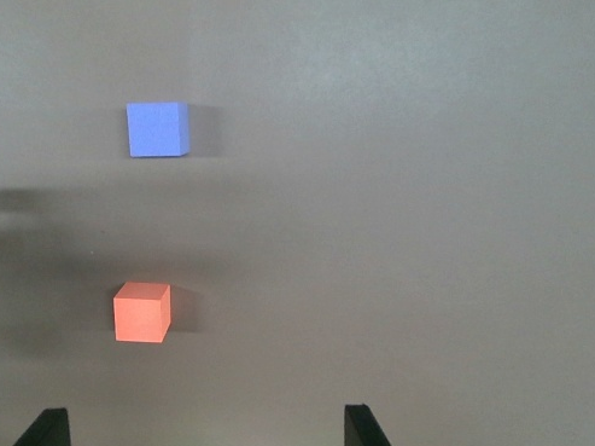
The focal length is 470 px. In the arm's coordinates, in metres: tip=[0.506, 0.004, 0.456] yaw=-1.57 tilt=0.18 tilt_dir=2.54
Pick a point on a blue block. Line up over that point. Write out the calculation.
Blue block: pixel (158, 126)
Spot straight below the gripper: (263, 196)
Gap right in the picture ≈ -0.117 m
Gap up in the picture ≈ 0.090 m
Picture right, in the arm's axes = (cos(yaw), sin(yaw)) = (cos(-1.57), sin(-1.57)) = (0.001, -1.000)
Picture up, in the arm's axes = (-sin(yaw), cos(yaw)) = (1.000, 0.001)
Move = gap right × picture right + gap up × picture up = -0.117 × (0.001, -1.000) + 0.090 × (1.000, 0.001) = (0.090, 0.117) m
New position = tip + move = (0.506, 0.004) + (0.090, 0.117) = (0.596, 0.121) m
Distance to move = √(0.090² + 0.117²) = 0.148 m
Lined up before the move (within 0.02 m)? 0.148 ≥ 0.02, so no
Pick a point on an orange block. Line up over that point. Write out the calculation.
Orange block: pixel (143, 302)
Spot straight below the gripper: (263, 196)
Gap right in the picture ≈ -0.150 m
Gap up in the picture ≈ -0.129 m
Picture right, in the arm's axes = (cos(yaw), sin(yaw)) = (cos(-1.57), sin(-1.57)) = (0.001, -1.000)
Picture up, in the arm's axes = (-sin(yaw), cos(yaw)) = (1.000, 0.001)
Move = gap right × picture right + gap up × picture up = -0.150 × (0.001, -1.000) + (-0.129) × (1.000, 0.001) = (-0.129, 0.150) m
New position = tip + move = (0.506, 0.004) + (-0.129, 0.150) = (0.377, 0.154) m
Distance to move = √((-0.129)² + 0.150²) = 0.198 m
Lined up before the move (within 0.02 m)? 0.198 ≥ 0.02, so no
